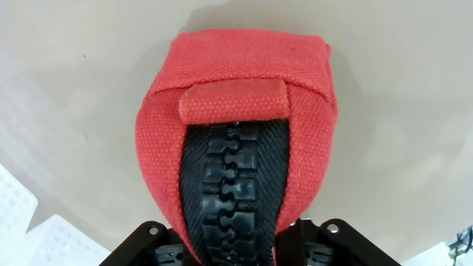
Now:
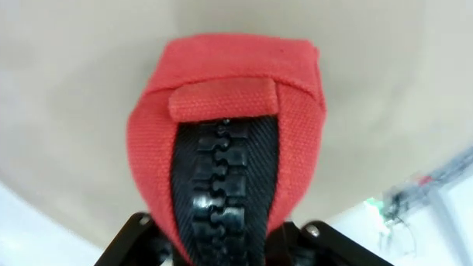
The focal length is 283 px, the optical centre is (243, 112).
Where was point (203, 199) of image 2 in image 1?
moved
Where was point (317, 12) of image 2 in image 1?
[400, 68]
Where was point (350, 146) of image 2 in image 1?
[427, 195]
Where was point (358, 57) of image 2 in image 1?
[440, 110]
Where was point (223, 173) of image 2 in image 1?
on the gripper
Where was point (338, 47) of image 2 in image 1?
[421, 102]
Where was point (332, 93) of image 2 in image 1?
[413, 148]
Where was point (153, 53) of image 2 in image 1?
hidden
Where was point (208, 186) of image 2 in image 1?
on the gripper
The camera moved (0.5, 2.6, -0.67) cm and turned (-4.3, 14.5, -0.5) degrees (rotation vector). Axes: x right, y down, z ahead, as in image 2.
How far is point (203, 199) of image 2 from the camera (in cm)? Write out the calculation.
Same point in image 1: it moved, so can't triangulate
Depth by eye ≈ 6.6 cm
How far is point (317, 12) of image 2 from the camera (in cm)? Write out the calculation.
Same point in image 1: (400, 68)
Lens distortion: too large to triangulate
Depth by eye ≈ 15.9 cm
